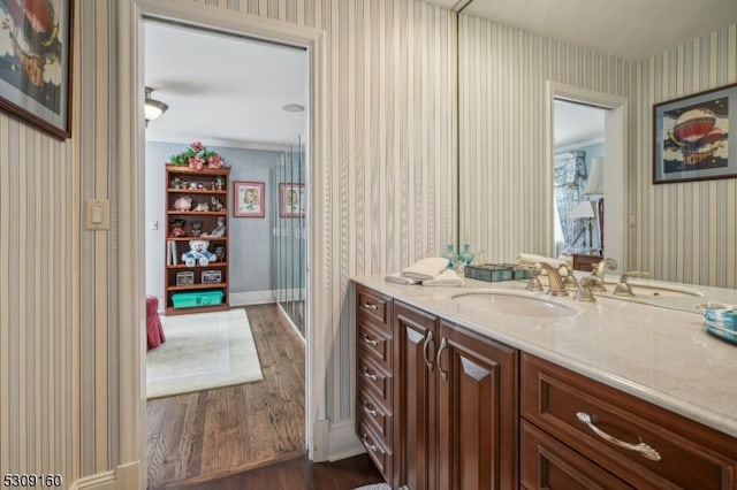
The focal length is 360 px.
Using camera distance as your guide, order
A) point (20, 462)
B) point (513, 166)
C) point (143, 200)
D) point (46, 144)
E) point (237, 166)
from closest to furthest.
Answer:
point (20, 462), point (46, 144), point (143, 200), point (513, 166), point (237, 166)

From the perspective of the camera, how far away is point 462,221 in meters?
2.08

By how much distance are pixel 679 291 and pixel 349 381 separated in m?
1.43

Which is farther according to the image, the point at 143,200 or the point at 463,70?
the point at 463,70

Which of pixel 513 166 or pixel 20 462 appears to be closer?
pixel 20 462

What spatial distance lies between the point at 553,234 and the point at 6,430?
194 centimetres

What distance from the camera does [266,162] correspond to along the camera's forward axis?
537 centimetres

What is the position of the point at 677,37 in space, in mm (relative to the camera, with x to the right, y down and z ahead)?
(943, -634, 1085)

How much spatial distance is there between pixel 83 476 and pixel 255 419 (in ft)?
2.81

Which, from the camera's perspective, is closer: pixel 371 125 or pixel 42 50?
pixel 42 50

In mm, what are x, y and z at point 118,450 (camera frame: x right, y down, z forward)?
(-1037, 851, 1473)

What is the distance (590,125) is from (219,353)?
3227 millimetres

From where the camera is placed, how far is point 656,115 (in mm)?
1133

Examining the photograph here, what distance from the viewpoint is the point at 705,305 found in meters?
1.04

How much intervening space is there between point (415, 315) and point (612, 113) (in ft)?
3.29

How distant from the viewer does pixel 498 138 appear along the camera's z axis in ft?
6.31

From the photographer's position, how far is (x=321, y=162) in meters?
1.75

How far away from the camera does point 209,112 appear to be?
3.85 meters

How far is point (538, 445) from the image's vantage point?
0.79 metres

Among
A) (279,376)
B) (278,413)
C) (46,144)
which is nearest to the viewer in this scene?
(46,144)

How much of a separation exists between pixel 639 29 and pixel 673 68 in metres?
0.22

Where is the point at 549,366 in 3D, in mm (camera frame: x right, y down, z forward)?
(389, 261, 764)

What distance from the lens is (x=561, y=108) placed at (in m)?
1.50
